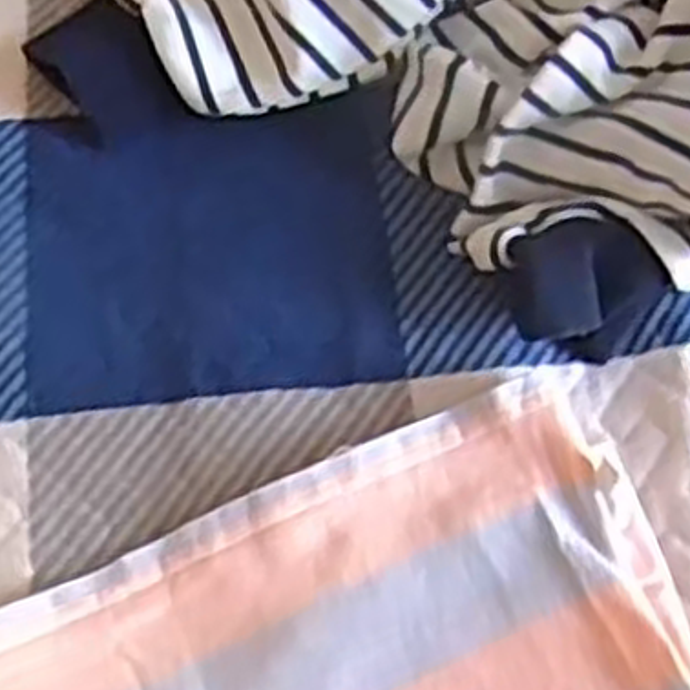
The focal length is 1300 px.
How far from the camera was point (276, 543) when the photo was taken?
1.691 ft

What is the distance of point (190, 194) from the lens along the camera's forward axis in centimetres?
58.0

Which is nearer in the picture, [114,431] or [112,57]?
[114,431]

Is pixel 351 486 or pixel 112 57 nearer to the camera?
pixel 351 486

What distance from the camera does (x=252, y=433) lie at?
542mm

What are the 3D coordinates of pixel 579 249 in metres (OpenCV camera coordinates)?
(0.097, -0.039, 0.533)

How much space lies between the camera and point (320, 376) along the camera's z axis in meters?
0.546

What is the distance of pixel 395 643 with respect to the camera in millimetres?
502

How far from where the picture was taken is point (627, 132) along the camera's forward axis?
525 mm

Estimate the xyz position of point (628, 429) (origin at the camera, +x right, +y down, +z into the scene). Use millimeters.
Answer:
(119, 35, 542)

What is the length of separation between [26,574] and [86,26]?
24.9 centimetres

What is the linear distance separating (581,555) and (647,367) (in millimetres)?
91

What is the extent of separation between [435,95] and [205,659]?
0.243 m

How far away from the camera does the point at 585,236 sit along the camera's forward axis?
534mm

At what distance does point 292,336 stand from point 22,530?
127 mm

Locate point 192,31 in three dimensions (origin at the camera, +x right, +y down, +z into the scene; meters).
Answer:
(-0.070, -0.143, 0.592)

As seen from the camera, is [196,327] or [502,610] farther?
[196,327]

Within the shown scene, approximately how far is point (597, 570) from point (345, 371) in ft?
0.426

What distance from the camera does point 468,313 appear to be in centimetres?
55.8

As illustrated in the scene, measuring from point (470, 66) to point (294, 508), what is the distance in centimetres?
19.6

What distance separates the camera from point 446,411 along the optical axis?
1.721ft
